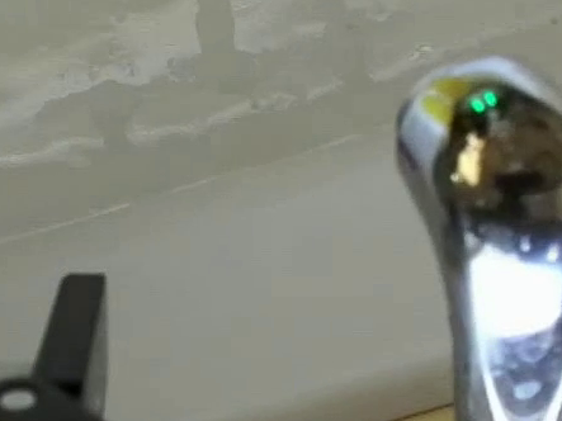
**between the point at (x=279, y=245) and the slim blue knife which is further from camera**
No slim blue knife in view

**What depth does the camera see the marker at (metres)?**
Can't see any marker

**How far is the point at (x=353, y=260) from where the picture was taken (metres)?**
0.487

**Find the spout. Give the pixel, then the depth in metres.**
(x=524, y=296), 0.154 meters

